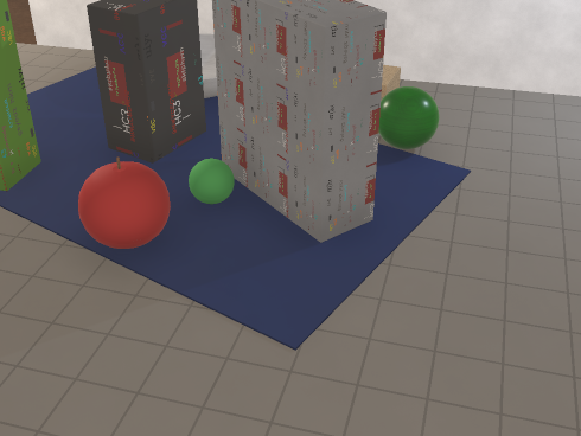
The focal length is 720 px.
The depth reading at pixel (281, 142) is 625 millimeters.
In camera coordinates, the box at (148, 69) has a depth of 701 millimeters.
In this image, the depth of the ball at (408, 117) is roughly 729 millimeters.
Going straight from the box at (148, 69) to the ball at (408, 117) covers 263 millimeters.
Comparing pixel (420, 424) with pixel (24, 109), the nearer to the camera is pixel (420, 424).
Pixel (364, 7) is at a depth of 560 millimeters.
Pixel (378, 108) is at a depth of 595 millimeters.
